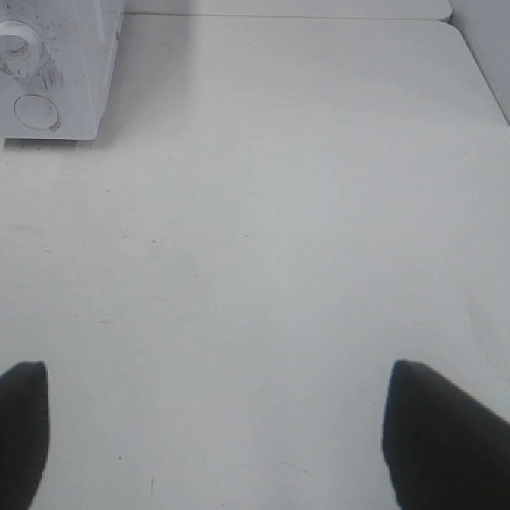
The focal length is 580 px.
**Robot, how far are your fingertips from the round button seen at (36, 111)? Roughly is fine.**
422 mm

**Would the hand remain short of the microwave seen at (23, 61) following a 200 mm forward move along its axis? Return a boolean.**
true

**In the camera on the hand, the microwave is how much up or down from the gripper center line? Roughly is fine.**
up by 49 mm

